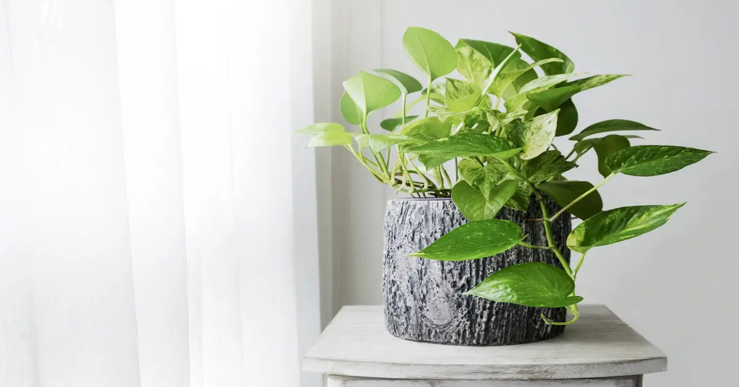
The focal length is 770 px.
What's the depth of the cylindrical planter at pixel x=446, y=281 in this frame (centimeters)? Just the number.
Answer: 65.8
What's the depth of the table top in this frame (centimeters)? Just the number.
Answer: 62.5
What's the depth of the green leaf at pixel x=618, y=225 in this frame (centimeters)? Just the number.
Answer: 60.7
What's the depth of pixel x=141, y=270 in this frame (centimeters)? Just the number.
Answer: 57.0
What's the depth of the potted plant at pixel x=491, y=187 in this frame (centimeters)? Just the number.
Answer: 61.3
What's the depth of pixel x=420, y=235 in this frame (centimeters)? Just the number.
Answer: 66.5
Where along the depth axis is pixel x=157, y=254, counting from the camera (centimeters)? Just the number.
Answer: 57.7
